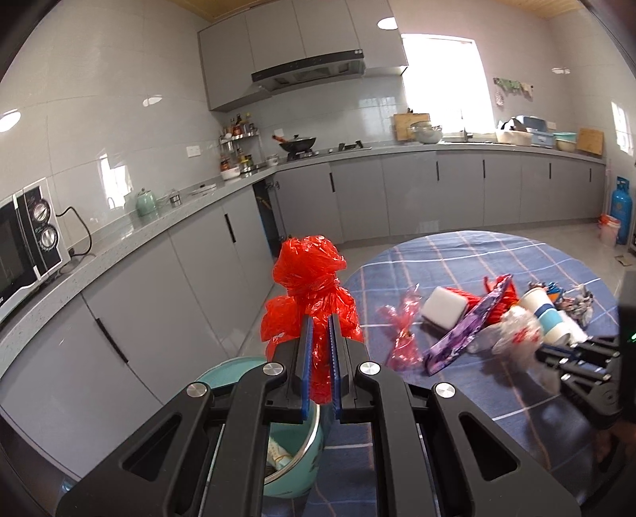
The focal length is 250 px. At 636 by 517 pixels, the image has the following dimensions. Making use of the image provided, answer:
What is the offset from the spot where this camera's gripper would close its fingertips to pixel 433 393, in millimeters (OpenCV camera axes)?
(35, 5, -70)

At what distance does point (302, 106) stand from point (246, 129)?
0.572m

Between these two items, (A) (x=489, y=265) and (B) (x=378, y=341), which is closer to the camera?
(B) (x=378, y=341)

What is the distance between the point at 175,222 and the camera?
0.729m

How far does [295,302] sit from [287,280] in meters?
0.013

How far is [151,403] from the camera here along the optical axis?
516mm

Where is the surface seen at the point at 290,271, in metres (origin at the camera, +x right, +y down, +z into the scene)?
(-0.016, 0.006, 0.138)

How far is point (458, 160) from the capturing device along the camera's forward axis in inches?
60.38

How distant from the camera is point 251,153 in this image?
2.238 m

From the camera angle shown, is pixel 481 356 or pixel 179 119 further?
pixel 179 119

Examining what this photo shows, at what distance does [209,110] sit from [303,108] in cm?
88.5

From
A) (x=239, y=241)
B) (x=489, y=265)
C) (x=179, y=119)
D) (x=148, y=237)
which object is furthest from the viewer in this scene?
(x=179, y=119)

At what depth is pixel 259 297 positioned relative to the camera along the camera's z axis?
1405mm

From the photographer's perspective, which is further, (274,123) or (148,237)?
(274,123)

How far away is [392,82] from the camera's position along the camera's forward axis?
1769 millimetres

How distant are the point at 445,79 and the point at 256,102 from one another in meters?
1.887

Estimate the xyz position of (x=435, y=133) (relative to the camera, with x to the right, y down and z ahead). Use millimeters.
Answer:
(888, -972, 1527)

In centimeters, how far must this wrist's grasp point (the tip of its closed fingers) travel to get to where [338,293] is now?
2.3

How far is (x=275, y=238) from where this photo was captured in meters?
2.018

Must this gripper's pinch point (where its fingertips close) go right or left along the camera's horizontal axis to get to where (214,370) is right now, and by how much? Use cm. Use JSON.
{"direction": "left", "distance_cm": 16.9}

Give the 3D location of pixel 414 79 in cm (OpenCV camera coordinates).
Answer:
(90.9, -172.6, 171.9)

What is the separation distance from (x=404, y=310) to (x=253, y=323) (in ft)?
3.666

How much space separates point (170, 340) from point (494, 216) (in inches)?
91.67

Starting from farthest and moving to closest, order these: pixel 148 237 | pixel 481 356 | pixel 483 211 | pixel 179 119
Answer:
pixel 483 211, pixel 179 119, pixel 148 237, pixel 481 356

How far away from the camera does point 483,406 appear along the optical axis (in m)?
0.186

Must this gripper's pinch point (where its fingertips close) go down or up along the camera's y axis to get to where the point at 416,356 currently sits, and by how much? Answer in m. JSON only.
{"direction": "down", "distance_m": 0.078}

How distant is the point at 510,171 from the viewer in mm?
1472
